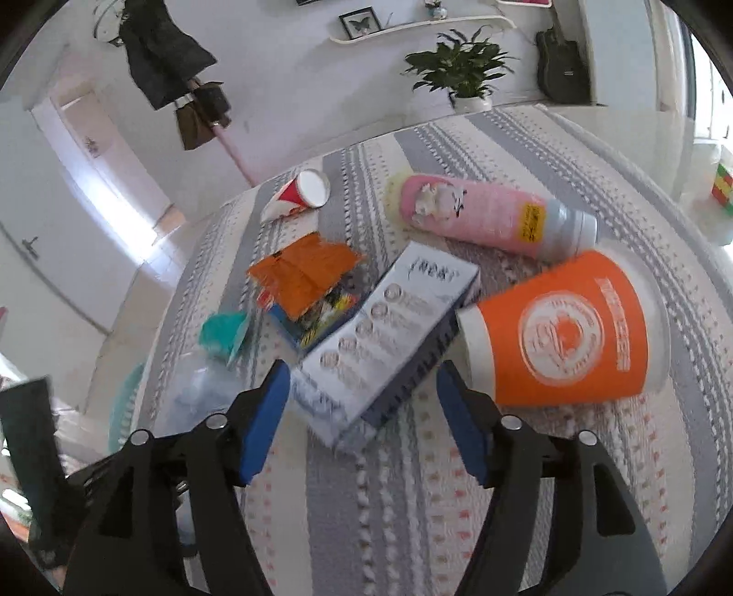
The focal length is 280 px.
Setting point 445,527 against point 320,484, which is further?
point 320,484

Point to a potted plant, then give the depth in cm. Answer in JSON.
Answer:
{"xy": [462, 64], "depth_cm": 86.3}

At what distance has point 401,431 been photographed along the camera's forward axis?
0.156 metres

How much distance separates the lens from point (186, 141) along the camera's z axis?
99.3 centimetres

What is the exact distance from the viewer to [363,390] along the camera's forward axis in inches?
5.63

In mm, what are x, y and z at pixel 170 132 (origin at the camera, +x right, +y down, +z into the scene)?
(-1165, -985, 1166)

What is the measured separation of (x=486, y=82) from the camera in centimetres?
115.9

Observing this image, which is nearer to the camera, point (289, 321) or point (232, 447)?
point (232, 447)

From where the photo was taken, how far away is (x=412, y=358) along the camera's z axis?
0.494ft

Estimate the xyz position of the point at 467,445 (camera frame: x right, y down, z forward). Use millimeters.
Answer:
(31, 46, 75)

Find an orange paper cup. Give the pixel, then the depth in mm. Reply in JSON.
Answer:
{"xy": [572, 330], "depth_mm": 109}

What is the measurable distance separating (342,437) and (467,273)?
11.8 centimetres

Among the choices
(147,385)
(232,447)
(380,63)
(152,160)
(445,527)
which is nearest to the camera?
(232,447)

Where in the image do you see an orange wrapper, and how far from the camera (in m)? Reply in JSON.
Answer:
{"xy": [302, 275], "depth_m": 0.230}

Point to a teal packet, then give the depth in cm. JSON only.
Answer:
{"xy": [224, 334], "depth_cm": 22.8}

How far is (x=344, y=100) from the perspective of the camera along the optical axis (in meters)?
1.249

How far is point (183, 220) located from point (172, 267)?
0.739 metres

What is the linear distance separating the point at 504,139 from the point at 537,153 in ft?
0.186

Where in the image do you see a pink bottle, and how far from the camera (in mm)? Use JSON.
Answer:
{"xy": [481, 215], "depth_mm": 184}

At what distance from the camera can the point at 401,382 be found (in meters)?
0.151

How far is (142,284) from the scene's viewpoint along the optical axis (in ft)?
5.184

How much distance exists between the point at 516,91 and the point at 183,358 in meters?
1.930
